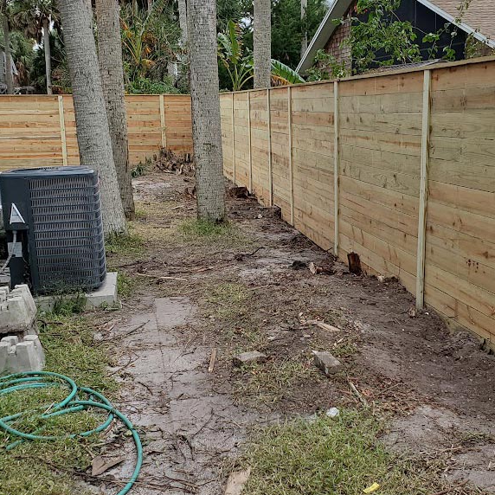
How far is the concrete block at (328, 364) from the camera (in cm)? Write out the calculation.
Edges: (314, 350), (337, 372)
Physical size ≈ 21.2 cm
Size in the image = sqrt((337 - 314)^2 + (372 - 350)^2) = 32 px
Focal length ≈ 680 px
Distance from the camera = focal length * physical size / size in the image = 680 * 21.2 / 32 = 450.5 cm
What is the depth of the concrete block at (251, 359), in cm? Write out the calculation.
Edges: (232, 362), (266, 355)
Physical size ≈ 24.5 cm
Size in the image = sqrt((266 - 232)^2 + (362 - 355)^2) = 35 px
Distance from the camera = focal length * physical size / size in the image = 680 * 24.5 / 35 = 476.0 cm
